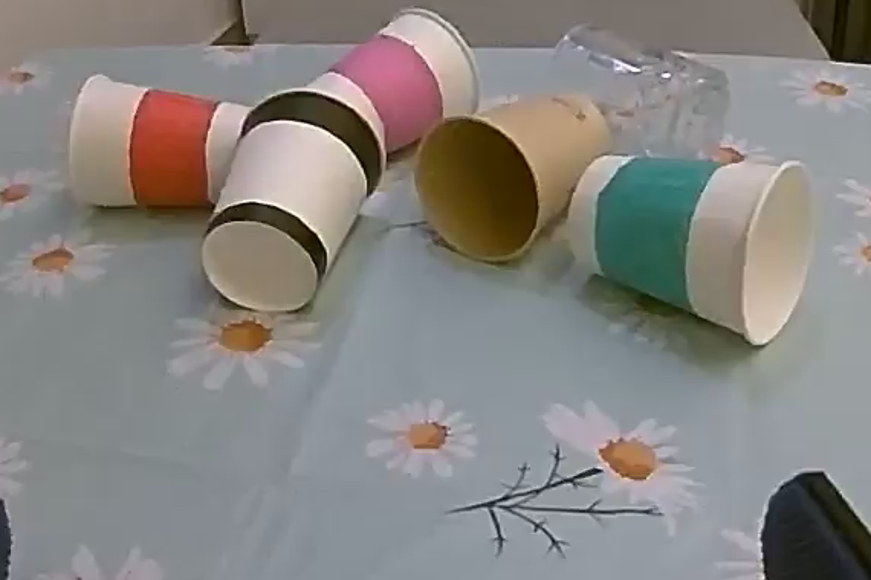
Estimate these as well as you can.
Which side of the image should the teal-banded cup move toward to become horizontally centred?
left

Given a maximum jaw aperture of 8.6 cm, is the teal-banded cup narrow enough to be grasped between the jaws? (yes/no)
yes

